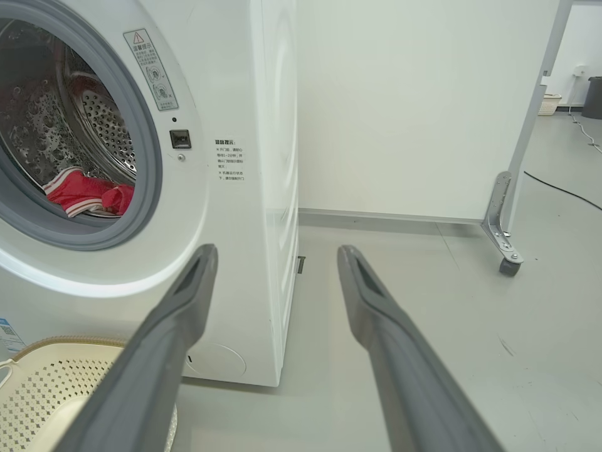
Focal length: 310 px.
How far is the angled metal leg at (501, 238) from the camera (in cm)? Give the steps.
True span ~ 24.3 cm
Endpoints: (494, 185), (506, 273)
Span in the image = sqrt((506 - 494)**2 + (273 - 185)**2) = 89 px
Distance = focal length * true span / span in the image = 310 * 24.3 / 89 = 84.6 cm
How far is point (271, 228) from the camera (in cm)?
39.0
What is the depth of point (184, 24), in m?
0.27
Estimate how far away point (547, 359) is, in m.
0.59
